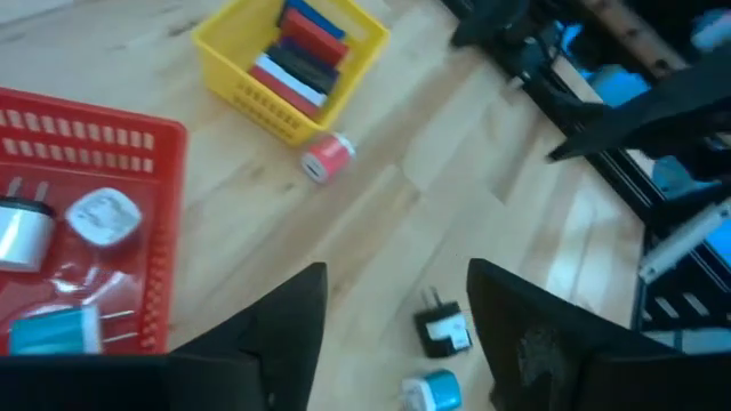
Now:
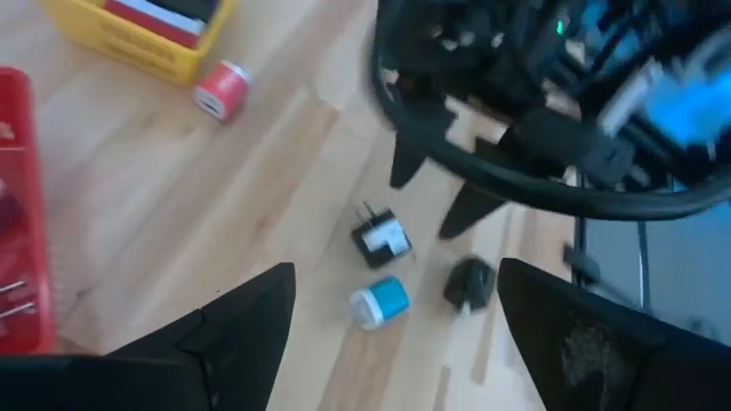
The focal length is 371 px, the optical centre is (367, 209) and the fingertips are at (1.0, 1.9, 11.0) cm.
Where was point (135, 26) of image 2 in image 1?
[269, 91]
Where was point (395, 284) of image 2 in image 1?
[451, 379]
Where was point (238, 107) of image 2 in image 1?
[336, 174]
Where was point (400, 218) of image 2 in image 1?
[465, 314]
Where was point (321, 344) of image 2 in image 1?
out of view
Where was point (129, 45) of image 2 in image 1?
[261, 106]
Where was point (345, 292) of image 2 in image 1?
[399, 377]
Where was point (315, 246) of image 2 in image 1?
[378, 322]
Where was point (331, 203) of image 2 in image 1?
[399, 282]
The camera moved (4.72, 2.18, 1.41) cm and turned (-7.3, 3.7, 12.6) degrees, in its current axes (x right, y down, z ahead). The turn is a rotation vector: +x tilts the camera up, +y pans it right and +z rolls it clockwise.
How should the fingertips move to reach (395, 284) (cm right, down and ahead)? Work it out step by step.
Match in image 1: (451, 379)
Lens distortion: small
Corrected for the turn = (451, 379) rotated by (7.3, -3.7, -12.6) degrees = (451, 305)
Shift in x = 451 - 395 = 56 px
Pixels from centre = 451 - 367 = 84 px
Depth = (focal length * move right - pixels from centre * move ahead) / shift = (371 * 4.72 - 84 * 1.41) / 56 = (1751.12 - 118.44) / 56 = 1632.68 / 56 = 29.2 cm
Right of the camera = (x - centre x) * depth / focal length = (395 - 367) * 29.2 / 371 = 2.2 cm
Down from the camera = (y - centre y) * depth / focal length = (284 - 209) * 29.2 / 371 = 5.9 cm
From the fingertips = (right, down, depth) - fingertips = (2.2, 5.9, 29.2) - (1.0, 1.9, 11.0) = (1.2, 4.0, 18.2) cm
Is that point where the fingertips would close? no
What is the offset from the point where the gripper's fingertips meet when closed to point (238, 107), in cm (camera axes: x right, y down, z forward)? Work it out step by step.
Match in image 1: (336, 174)
Lens distortion: small
Corrected for the turn = (336, 174) rotated by (7.3, -3.7, -12.6) degrees = (299, 136)
Shift in x = 299 - 238 = 61 px
Pixels from centre = 299 - 367 = -68 px
Depth = (focal length * move right - pixels from centre * move ahead) / shift = (371 * 4.72 - (-68) * 1.41) / 61 = (1751.12 - (-95.88)) / 61 = 1847 / 61 = 30.3 cm
Right of the camera ≈ -10.7 cm
Down from the camera ≈ -8.3 cm
From the fingertips = (right, down, depth) - fingertips = (-10.7, -8.3, 30.3) - (1.0, 1.9, 11.0) = (-11.7, -10.2, 19.3) cm
Is that point where the fingertips would close? no
